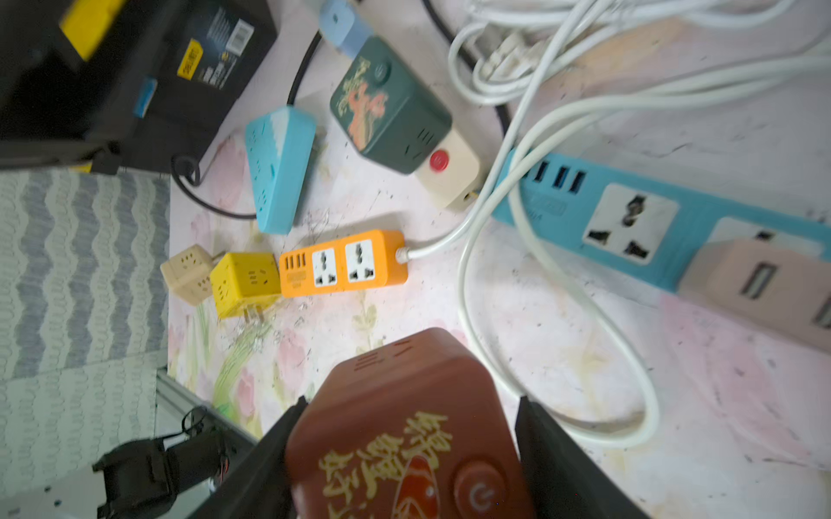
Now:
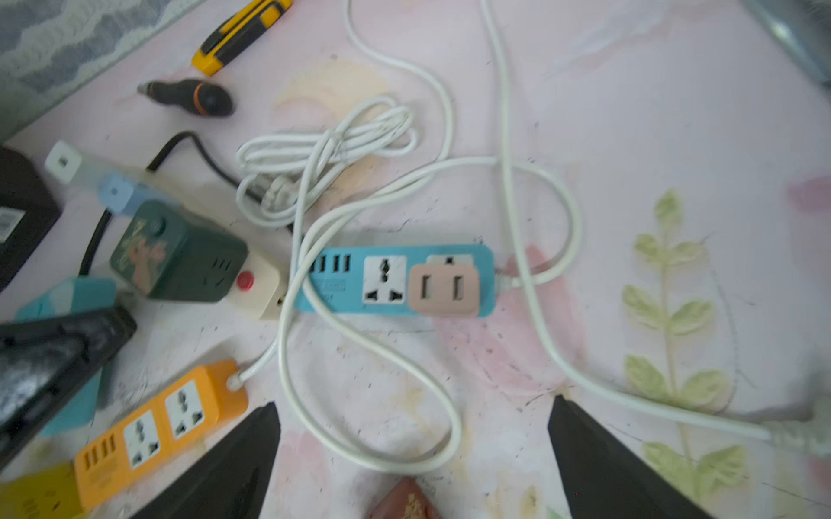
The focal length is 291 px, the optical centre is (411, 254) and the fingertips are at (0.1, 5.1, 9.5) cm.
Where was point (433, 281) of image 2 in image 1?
[779, 277]
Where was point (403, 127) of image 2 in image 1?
out of view
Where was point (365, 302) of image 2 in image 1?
[586, 240]
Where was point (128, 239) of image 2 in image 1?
[349, 81]
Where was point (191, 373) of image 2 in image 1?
[369, 233]
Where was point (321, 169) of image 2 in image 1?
[581, 31]
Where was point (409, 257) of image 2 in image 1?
[684, 207]
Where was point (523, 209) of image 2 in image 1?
out of view
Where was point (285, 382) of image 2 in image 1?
[458, 285]
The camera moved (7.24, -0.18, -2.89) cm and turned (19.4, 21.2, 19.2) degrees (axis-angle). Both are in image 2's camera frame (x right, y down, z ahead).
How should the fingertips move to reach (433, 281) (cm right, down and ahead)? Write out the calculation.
Match in image 1: (779, 277)
Lens distortion: small
Without the rotation = (779, 277) rotated by (-19.4, -21.2, -19.2) degrees = (592, 281)
Parallax in x = 592 − 433 = 159 px
Pixels from centre = 592 − 411 = 181 px
Depth = (focal length × move right − pixels from centre × move ahead) / parallax = (291 × 7.24 − 181 × (-2.89)) / 159 = (2106.84 − (-523.09)) / 159 = 2629.93 / 159 = 16.5 cm
Right of the camera = (x − centre x) × depth / focal length = (433 − 411) × 16.5 / 291 = 1.2 cm
Down from the camera = (y − centre y) × depth / focal length = (281 − 254) × 16.5 / 291 = 1.5 cm
Offset = (right, down, depth) − fingertips = (1.2, 1.5, 16.5) − (0.1, 5.1, 9.5) = (1.1, -3.6, 7.0) cm
Would closing now pinch that exact spot? no
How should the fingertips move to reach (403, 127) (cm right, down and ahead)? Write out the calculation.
Match in image 1: out of view, so can't triangulate
Estimated depth ≈ 24.5 cm
Right of the camera ≈ -0.7 cm
Down from the camera ≈ -9.9 cm
Offset = (right, down, depth) − fingertips = (-0.7, -9.9, 24.5) − (0.1, 5.1, 9.5) = (-0.8, -15.0, 15.0) cm
Would closing now pinch that exact spot? no
